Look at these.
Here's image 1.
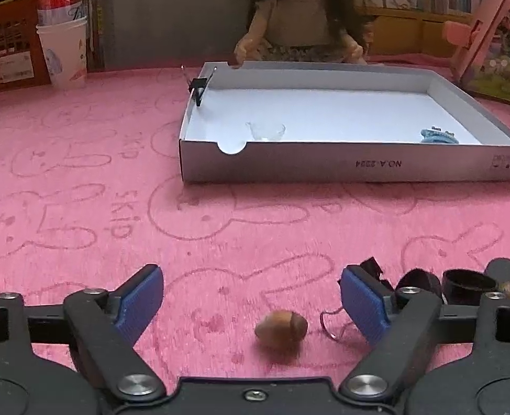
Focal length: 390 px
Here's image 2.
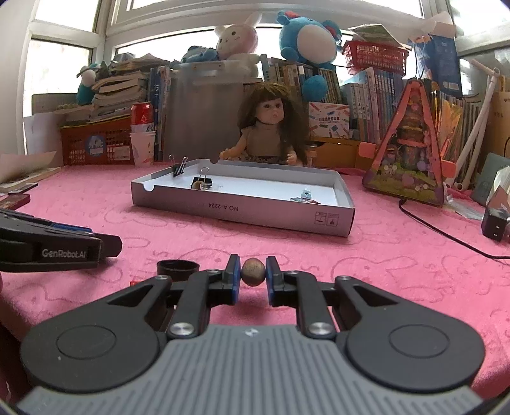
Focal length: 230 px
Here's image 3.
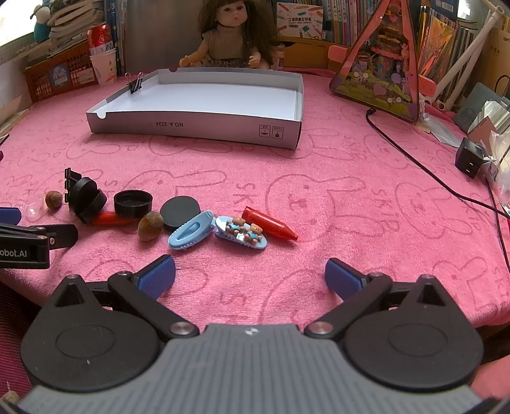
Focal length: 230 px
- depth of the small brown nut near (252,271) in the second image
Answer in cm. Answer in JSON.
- {"value_cm": 13.0}
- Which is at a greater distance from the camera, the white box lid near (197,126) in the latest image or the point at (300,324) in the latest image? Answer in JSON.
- {"value": "white box lid near (197,126) in the latest image"}
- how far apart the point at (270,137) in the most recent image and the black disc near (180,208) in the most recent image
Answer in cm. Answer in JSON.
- {"value_cm": 12.9}
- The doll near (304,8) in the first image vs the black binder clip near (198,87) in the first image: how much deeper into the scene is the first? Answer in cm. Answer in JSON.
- {"value_cm": 12.2}
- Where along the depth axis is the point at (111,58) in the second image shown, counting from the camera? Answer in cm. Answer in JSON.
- {"value_cm": 78.7}
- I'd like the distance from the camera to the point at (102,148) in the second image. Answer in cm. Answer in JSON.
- {"value_cm": 66.4}
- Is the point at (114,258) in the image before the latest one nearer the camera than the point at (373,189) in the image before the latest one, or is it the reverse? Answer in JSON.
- {"value": "point at (114,258) in the image before the latest one"}
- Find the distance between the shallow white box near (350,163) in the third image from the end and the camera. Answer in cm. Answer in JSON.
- {"value_cm": 28.3}
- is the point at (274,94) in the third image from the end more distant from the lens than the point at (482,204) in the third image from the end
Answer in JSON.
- {"value": true}
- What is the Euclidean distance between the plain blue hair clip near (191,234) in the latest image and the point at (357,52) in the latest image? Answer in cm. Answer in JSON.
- {"value_cm": 42.1}
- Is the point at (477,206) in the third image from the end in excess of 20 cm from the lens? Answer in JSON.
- {"value": true}
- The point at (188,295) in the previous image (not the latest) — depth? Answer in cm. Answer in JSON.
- {"value_cm": 7.5}
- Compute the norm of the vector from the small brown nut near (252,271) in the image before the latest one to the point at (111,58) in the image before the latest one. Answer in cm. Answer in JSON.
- {"value_cm": 114.5}
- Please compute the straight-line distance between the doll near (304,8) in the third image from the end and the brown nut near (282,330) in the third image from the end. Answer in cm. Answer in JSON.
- {"value_cm": 47.1}
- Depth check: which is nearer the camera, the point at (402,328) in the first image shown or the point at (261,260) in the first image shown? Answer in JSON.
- {"value": "point at (402,328) in the first image shown"}
